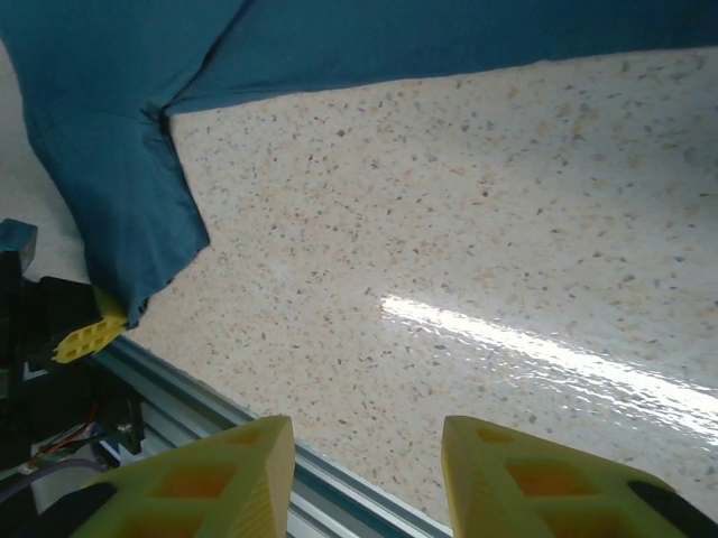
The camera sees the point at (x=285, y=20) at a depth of 21.2 centimeters.
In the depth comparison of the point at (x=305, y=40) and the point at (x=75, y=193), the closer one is the point at (x=305, y=40).
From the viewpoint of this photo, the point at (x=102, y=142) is 34.7 centimeters away.
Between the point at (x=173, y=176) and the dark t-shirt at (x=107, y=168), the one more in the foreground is the point at (x=173, y=176).
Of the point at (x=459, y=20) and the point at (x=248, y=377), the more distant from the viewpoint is the point at (x=248, y=377).
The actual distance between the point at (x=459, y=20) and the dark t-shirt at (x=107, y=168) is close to 30.6 centimeters.
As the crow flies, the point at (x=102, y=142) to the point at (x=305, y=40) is 22.7 centimeters.
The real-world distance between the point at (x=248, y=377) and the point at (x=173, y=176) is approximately 14.6 centimeters.
